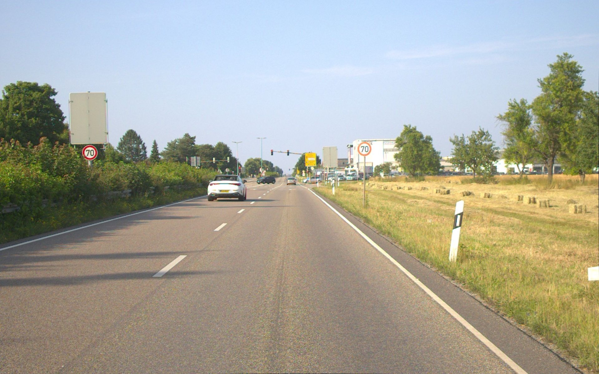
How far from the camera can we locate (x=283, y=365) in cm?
841

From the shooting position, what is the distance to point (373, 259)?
18.3 meters

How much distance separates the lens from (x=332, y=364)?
8.46 m

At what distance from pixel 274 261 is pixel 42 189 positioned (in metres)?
10.8

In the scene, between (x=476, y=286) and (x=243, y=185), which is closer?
(x=476, y=286)

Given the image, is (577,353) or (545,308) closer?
(577,353)

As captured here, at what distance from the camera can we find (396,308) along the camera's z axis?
11742 millimetres

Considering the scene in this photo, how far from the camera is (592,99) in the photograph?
78.7 m

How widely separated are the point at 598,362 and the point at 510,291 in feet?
14.7

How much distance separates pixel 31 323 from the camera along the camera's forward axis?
1062 centimetres

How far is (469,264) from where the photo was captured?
686 inches

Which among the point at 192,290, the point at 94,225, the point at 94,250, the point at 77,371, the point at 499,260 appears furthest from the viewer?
the point at 94,225

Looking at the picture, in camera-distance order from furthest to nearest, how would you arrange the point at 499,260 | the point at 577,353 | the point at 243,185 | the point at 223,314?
1. the point at 243,185
2. the point at 499,260
3. the point at 223,314
4. the point at 577,353

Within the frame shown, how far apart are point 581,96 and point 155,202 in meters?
42.6

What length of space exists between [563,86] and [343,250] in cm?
5939

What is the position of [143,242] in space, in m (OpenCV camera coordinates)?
(-3.18, 1.22, 22.19)

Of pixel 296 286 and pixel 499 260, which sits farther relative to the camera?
pixel 499 260

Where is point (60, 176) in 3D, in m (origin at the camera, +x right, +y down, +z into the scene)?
(-6.63, -0.18, 29.85)

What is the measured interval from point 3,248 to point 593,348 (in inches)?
542

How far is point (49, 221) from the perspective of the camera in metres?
26.8

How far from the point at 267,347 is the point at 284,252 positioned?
1064 centimetres

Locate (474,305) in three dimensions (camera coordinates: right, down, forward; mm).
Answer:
(2008, 1386, 12140)

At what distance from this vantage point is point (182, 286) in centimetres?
1396
